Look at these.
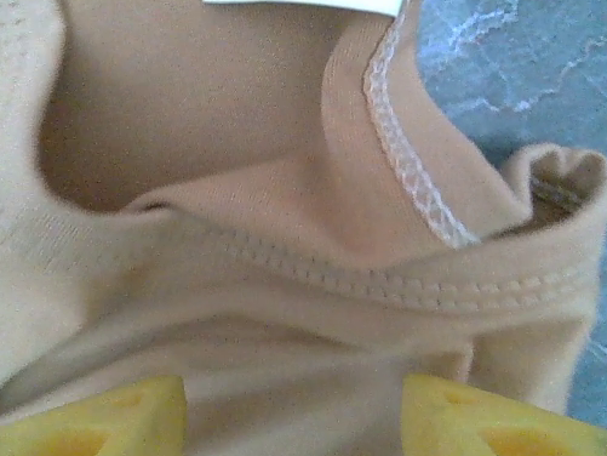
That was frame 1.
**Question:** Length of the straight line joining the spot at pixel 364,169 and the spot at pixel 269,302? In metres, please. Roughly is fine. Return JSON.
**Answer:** {"value_m": 0.03}

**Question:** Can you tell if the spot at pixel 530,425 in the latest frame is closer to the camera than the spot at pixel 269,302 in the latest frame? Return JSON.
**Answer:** {"value": true}

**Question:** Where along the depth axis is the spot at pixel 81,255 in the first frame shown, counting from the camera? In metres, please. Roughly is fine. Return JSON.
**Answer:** {"value_m": 0.09}

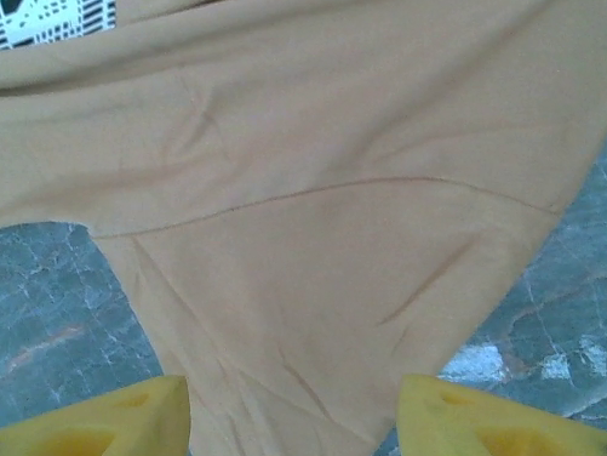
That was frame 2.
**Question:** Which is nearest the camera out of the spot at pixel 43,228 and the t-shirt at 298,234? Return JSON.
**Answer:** {"value": "t-shirt at 298,234"}

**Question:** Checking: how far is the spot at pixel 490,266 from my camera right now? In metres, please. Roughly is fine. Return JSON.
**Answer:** {"value_m": 0.17}

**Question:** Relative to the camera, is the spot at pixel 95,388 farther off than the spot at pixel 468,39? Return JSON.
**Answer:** {"value": true}

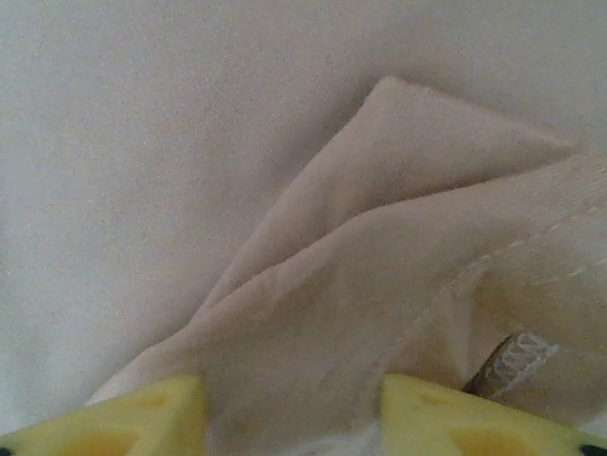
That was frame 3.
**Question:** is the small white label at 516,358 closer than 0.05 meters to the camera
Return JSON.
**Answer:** {"value": false}

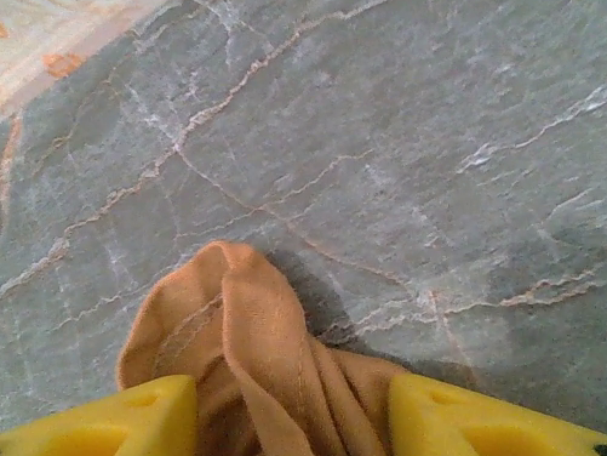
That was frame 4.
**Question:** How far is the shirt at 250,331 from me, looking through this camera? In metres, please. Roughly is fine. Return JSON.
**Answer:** {"value_m": 0.10}

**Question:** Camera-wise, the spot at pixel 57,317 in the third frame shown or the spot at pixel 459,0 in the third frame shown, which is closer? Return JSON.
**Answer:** {"value": "spot at pixel 459,0 in the third frame shown"}

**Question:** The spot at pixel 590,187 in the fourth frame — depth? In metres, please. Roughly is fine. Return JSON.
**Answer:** {"value_m": 0.09}

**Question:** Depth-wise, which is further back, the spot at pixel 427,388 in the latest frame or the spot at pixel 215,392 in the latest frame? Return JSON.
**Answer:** {"value": "spot at pixel 215,392 in the latest frame"}

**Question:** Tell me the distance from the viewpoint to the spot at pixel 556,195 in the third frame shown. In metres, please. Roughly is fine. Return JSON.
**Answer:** {"value_m": 0.08}

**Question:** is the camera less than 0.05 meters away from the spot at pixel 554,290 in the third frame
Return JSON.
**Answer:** {"value": false}

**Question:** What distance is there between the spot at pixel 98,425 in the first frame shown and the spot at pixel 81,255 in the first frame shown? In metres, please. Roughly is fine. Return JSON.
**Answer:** {"value_m": 0.03}

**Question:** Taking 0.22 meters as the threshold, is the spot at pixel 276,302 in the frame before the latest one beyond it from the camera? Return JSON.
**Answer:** {"value": false}

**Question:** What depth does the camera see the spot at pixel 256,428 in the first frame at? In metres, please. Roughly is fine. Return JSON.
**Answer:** {"value_m": 0.11}

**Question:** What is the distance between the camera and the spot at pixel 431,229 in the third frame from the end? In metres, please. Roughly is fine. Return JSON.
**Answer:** {"value_m": 0.17}

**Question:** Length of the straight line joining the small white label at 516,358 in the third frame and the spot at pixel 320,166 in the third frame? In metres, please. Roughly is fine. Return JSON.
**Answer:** {"value_m": 0.05}

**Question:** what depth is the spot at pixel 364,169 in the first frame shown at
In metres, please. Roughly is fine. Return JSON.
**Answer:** {"value_m": 0.08}

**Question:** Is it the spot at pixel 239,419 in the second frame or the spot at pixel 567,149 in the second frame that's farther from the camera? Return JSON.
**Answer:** {"value": "spot at pixel 239,419 in the second frame"}

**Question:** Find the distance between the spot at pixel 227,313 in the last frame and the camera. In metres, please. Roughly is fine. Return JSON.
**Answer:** {"value_m": 0.10}

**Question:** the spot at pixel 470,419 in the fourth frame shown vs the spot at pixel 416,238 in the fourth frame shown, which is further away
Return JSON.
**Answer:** {"value": "spot at pixel 416,238 in the fourth frame shown"}

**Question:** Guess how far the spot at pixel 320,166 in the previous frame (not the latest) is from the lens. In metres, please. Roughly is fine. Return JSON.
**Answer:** {"value_m": 0.09}

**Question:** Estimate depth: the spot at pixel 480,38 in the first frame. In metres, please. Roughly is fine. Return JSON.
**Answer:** {"value_m": 0.09}

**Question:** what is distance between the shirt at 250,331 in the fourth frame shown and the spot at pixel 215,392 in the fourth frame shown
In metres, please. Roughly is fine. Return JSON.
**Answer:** {"value_m": 0.02}

